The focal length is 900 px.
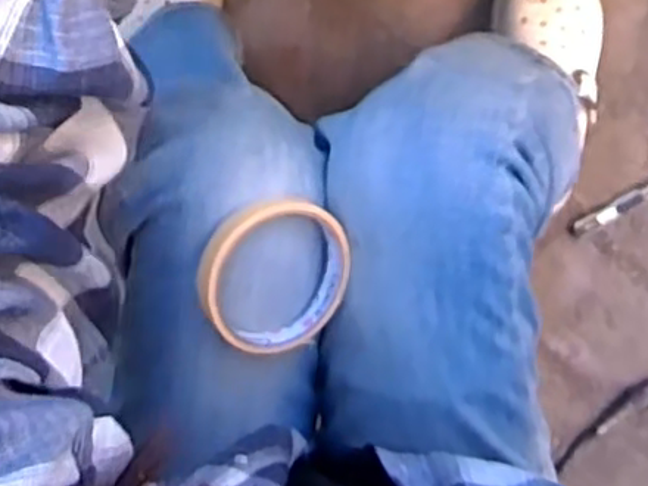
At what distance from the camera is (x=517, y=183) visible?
50.3cm

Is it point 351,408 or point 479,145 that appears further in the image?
point 351,408

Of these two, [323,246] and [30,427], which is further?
[323,246]

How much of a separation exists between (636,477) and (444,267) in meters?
0.602

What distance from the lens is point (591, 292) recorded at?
0.958 m

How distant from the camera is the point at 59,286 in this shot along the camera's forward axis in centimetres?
41.5

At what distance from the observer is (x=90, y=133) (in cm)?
41.5

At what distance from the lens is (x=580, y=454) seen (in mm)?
980

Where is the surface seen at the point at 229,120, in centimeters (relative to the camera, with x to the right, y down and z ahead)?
(-5.2, -6.7, 49.1)

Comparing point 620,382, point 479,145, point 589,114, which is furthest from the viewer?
point 620,382

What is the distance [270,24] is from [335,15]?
67 mm

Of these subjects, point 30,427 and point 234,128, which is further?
point 234,128

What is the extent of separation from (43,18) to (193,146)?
181 millimetres

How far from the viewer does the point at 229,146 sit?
484 millimetres

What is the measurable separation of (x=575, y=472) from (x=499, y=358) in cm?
52.4

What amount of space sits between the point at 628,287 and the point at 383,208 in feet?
1.829

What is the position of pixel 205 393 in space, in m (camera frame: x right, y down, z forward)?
(-0.069, 0.088, 0.514)

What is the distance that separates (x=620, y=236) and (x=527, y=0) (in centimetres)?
26.1

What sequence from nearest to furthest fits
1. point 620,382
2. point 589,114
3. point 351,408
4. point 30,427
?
1. point 30,427
2. point 351,408
3. point 589,114
4. point 620,382

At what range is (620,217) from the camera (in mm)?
946

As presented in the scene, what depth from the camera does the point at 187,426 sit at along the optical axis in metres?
0.521

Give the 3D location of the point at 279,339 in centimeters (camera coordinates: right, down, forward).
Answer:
(-2.6, 5.5, 51.0)

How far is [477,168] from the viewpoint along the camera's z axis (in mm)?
480
